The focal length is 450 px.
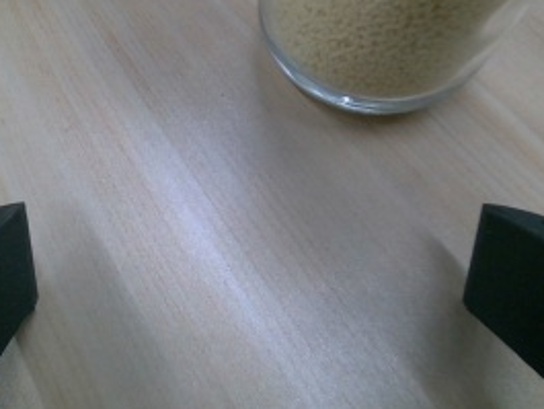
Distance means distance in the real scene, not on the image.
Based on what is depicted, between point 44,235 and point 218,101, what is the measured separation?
3.21 inches

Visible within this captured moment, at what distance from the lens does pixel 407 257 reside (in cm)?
15.6

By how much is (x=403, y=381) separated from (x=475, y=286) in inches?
1.65

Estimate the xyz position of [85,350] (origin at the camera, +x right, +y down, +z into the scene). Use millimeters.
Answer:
(-55, 43, 126)

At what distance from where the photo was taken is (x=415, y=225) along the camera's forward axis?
163mm

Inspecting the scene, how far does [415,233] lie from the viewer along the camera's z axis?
0.161 m

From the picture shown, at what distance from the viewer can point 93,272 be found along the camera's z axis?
137mm

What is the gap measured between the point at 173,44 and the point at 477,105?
0.126 metres

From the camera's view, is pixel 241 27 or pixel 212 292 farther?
pixel 241 27

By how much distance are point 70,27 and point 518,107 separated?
0.617 feet

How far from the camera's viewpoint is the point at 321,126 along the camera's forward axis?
0.575ft

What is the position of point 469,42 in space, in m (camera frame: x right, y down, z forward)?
(0.062, -0.052, 0.151)

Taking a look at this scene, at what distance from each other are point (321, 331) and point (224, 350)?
3.0cm

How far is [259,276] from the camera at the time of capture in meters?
0.145

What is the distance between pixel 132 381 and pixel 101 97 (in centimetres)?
10.5

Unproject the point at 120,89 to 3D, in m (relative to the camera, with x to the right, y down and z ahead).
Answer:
(-0.060, -0.046, 0.169)

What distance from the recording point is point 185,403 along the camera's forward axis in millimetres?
125

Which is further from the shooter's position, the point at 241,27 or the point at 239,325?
the point at 241,27

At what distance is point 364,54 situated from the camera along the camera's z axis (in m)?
0.154

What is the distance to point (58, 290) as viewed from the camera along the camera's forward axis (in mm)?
132
